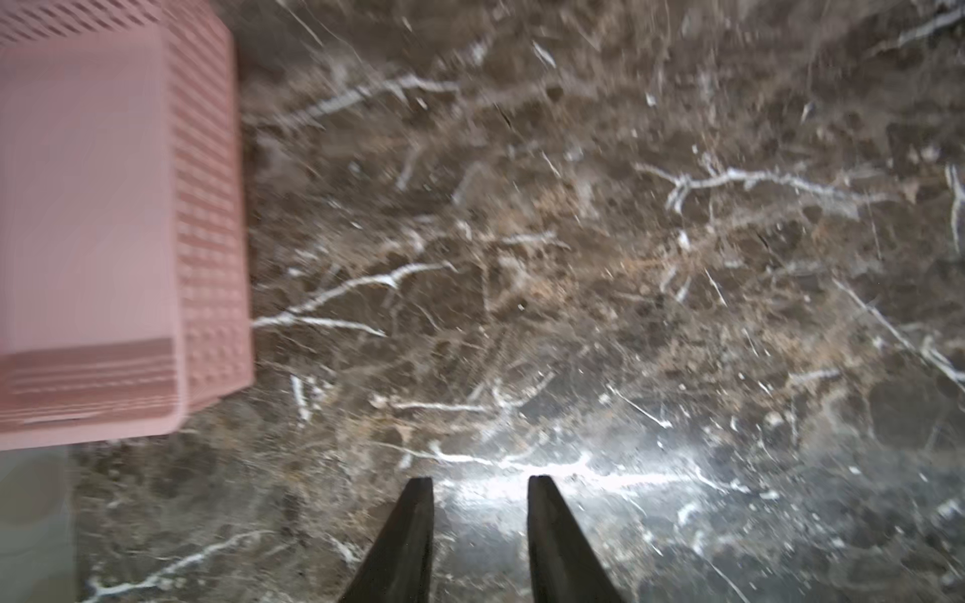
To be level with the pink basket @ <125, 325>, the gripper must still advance 8.0 inches.
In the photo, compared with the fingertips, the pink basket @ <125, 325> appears higher.
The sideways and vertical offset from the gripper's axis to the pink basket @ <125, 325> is 12.7 inches to the left and 2.7 inches down.
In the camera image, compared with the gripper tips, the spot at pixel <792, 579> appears lower.
